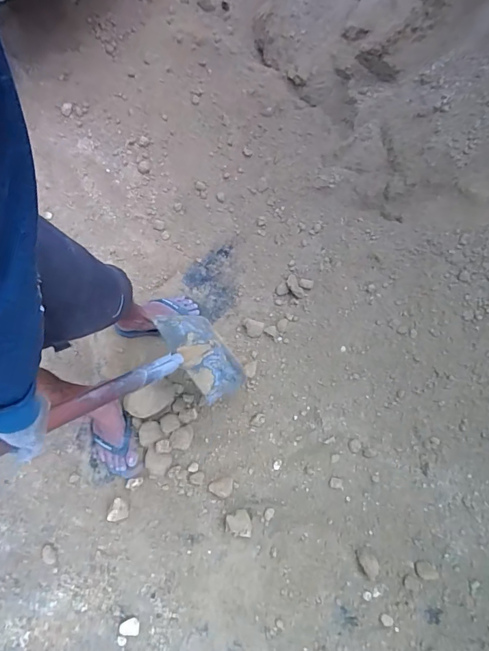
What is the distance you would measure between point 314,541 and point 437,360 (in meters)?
0.554

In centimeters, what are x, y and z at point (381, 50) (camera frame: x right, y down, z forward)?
(34.8, -70.1, 104.9)

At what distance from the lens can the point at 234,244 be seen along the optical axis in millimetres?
1256

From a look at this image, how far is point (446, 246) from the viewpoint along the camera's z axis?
3.407 ft

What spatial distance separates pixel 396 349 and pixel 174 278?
659mm

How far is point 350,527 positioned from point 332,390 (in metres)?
0.348

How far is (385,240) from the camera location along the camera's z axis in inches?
44.33

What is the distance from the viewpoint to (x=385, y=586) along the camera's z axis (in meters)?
1.010

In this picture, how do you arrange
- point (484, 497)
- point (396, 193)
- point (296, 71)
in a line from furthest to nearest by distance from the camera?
1. point (296, 71)
2. point (396, 193)
3. point (484, 497)

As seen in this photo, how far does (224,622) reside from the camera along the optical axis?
99.9 centimetres

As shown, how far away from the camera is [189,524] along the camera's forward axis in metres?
1.064

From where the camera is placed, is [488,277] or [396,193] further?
[396,193]

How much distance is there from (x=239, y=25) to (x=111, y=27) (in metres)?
0.412

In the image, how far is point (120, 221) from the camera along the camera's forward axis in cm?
127.0

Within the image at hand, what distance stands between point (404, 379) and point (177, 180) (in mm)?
886

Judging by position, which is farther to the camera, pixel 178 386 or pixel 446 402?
pixel 178 386

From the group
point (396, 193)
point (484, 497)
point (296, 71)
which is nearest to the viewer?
point (484, 497)

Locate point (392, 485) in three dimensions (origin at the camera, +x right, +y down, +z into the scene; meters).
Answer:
(0.380, 0.411, 1.061)

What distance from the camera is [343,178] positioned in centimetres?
118.0

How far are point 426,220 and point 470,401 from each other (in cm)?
47.5

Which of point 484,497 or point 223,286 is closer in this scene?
point 484,497

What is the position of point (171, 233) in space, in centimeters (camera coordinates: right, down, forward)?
(-22.3, -28.1, 126.0)

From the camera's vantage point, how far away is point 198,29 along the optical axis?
1.328 m
